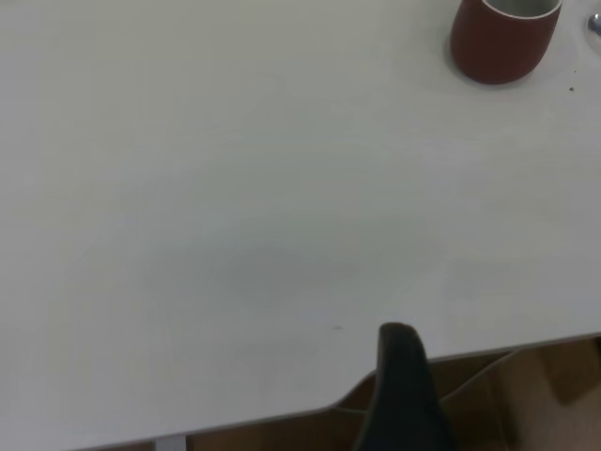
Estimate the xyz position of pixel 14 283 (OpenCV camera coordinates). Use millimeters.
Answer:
(-238, 41, 473)

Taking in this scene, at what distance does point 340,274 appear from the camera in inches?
19.00

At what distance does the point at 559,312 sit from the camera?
473mm

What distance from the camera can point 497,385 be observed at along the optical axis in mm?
1226

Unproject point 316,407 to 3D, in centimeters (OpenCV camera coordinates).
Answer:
(0.8, 13.3, 43.9)

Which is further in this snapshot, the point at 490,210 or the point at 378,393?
the point at 490,210

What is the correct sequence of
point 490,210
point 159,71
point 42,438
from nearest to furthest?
point 42,438 → point 490,210 → point 159,71

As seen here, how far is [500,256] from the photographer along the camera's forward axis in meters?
0.493

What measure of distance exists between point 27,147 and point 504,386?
3.442ft

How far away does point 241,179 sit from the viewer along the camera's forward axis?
0.519m

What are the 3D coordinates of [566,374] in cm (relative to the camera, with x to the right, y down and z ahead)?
(55.3, 30.3, 123.7)

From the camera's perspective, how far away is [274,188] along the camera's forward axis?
516mm

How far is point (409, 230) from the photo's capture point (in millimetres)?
502

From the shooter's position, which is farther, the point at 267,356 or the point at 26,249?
the point at 26,249

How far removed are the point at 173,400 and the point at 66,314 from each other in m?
0.113

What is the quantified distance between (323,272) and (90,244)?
0.649 ft

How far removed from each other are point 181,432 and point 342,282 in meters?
0.170

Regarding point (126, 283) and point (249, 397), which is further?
point (126, 283)

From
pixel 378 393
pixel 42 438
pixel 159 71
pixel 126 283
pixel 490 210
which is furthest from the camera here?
pixel 159 71

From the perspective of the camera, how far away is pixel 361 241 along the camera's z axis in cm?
49.6

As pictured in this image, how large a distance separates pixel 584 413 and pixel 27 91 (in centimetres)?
118.3

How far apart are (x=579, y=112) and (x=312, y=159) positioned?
0.263 meters

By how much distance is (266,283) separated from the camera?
47.8 cm
